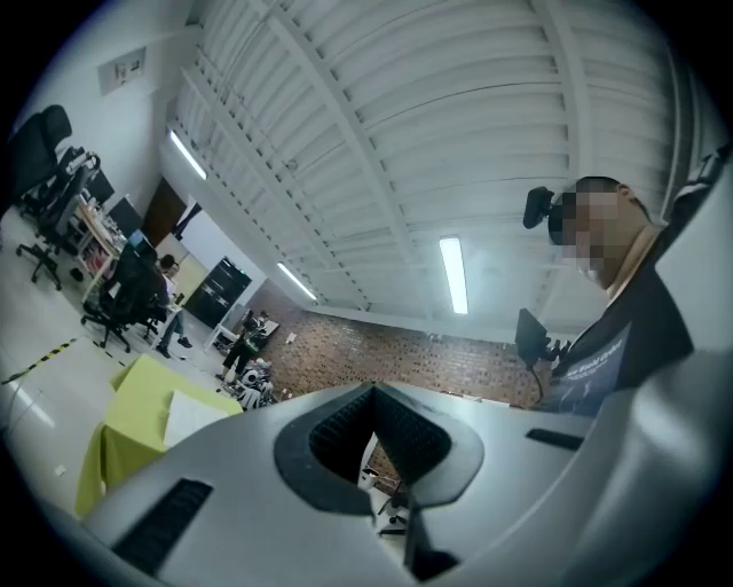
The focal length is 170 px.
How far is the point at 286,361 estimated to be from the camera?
3.869 meters

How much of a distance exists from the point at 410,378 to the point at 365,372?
805 mm

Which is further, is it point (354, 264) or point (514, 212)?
point (354, 264)

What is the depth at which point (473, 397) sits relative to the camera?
6.139ft

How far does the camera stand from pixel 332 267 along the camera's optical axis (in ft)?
9.933

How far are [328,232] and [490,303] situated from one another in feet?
8.753

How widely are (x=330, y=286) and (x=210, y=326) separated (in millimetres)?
7267

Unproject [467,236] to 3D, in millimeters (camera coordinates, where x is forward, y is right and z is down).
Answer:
(1671, 1055, -639)

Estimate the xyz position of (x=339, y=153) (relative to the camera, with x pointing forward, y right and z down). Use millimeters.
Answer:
(1472, -312, -1471)

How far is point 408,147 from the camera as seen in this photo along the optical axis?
1.223m

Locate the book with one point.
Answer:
(189, 414)

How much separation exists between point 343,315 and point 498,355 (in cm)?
320.7

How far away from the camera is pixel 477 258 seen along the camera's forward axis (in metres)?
1.821

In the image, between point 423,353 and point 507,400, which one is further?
point 423,353

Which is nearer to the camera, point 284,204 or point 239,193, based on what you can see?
point 284,204

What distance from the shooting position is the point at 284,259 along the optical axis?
3800 mm

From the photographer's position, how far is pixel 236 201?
2.763 meters

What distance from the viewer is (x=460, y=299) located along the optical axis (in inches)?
74.34
